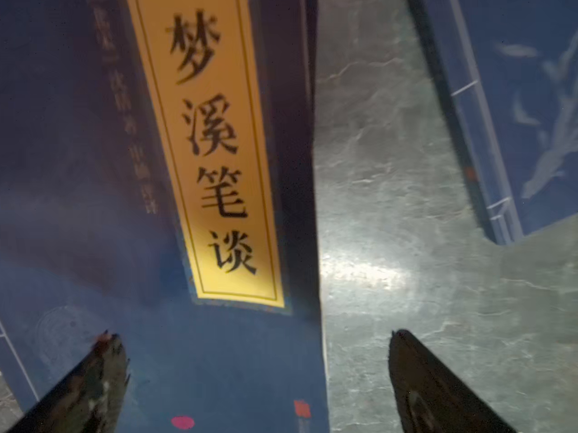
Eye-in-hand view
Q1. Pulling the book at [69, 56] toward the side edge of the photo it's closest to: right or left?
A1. left

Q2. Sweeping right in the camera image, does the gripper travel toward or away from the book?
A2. away from

